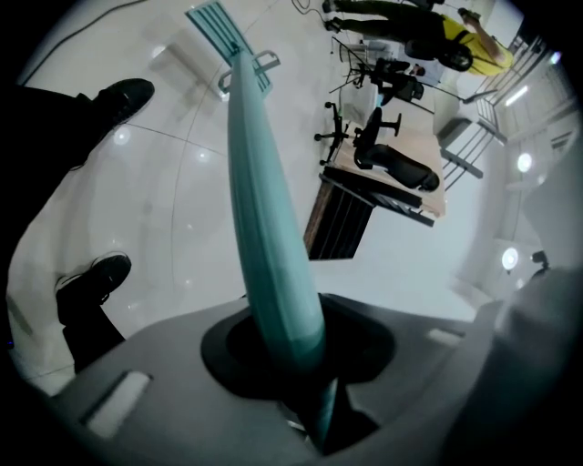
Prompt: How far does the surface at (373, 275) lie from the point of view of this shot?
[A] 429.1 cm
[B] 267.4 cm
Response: [B] 267.4 cm

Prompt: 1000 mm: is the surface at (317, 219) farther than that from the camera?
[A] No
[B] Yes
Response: [B] Yes

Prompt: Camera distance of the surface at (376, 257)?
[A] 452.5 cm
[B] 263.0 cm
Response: [B] 263.0 cm

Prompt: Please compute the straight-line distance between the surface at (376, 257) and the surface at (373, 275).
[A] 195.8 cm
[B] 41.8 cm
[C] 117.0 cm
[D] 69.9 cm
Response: [B] 41.8 cm

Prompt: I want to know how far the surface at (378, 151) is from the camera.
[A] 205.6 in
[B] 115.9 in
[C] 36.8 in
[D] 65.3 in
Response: [C] 36.8 in

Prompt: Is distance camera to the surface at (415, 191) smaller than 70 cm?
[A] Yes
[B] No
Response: [B] No

